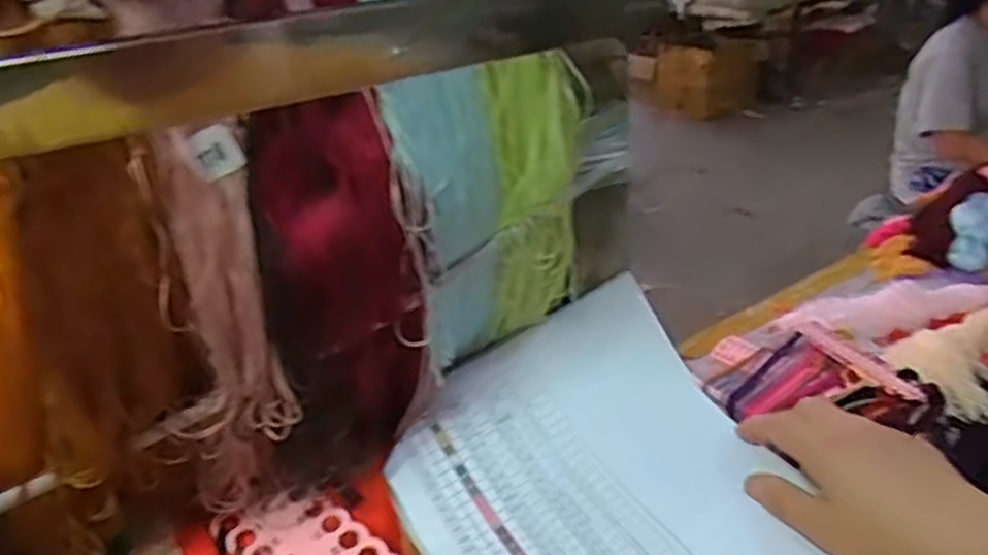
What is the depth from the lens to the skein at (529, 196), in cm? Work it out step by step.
Edges: (529, 54), (538, 321)
Physical size across the line of sight ≈ 16.2 cm
Size in the image = √((538 − 529)² + (321 − 54)²) = 267 px
Focal length ≈ 750 px
Depth = focal length × physical size / size in the image = 750 × 16.2 / 267 = 45.5 cm
